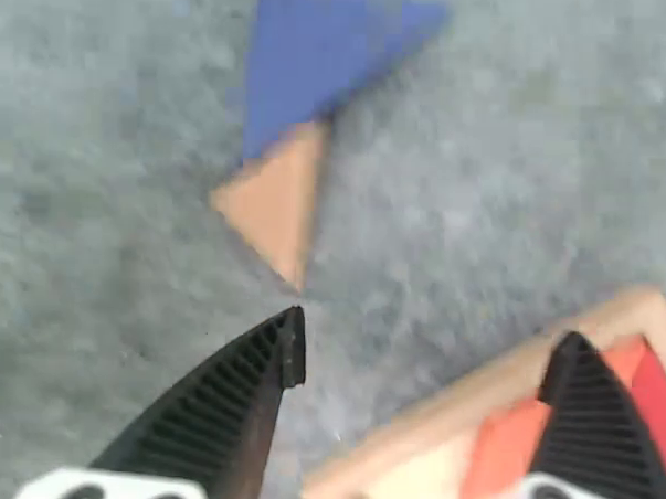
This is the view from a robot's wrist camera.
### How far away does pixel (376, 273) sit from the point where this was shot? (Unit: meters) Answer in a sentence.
The estimated depth of pixel (376, 273) from the camera is 0.147 m.

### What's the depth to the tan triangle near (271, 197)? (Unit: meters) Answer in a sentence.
Seen from the camera, the tan triangle near (271, 197) lies at a depth of 0.134 m.

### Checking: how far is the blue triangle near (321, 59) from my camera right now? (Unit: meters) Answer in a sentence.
Seen from the camera, the blue triangle near (321, 59) lies at a depth of 0.123 m.

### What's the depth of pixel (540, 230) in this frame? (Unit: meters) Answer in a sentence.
The distance between the camera and pixel (540, 230) comes out to 0.145 m.

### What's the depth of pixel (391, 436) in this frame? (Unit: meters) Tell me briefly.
The photo places pixel (391, 436) at a depth of 0.156 m.

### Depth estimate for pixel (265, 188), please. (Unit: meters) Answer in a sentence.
Relative to the camera, pixel (265, 188) sits at a depth of 0.134 m.

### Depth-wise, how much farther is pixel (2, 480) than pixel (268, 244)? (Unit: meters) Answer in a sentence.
Pixel (2, 480) sits deeper in the scene than pixel (268, 244), by 0.022 m.

